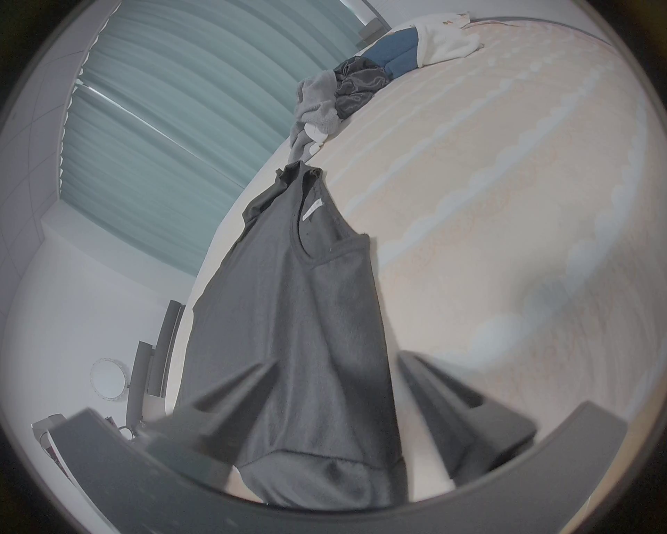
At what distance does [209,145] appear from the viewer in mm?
1030

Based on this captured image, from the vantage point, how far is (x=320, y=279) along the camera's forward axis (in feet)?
0.482

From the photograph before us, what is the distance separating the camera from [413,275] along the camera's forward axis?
101 mm

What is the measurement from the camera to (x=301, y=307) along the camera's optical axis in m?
0.148

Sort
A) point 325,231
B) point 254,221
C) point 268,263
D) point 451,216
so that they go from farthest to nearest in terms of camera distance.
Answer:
1. point 254,221
2. point 268,263
3. point 325,231
4. point 451,216

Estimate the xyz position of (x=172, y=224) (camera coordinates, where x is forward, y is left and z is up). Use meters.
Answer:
(1.491, 1.706, 0.448)

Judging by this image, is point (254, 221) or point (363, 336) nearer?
point (363, 336)

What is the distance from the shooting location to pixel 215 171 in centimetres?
121.3

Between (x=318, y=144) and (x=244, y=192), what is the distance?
89.5 centimetres

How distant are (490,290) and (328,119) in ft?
1.204

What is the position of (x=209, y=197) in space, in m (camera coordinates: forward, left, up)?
(1.379, 1.124, 0.630)

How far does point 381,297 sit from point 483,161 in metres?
0.122

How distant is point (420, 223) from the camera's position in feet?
0.366

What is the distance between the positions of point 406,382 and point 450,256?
70mm

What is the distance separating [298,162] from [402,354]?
1.104 ft

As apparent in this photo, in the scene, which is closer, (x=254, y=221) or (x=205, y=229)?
(x=254, y=221)

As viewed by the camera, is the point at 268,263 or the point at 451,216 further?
the point at 268,263

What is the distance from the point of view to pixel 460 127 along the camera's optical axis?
0.379 ft

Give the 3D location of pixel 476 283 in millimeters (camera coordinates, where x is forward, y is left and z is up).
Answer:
(74, -71, -8)

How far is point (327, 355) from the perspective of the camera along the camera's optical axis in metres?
0.107

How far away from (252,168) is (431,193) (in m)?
1.553

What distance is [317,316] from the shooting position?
13.0 cm

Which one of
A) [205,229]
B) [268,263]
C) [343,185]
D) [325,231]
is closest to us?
[325,231]
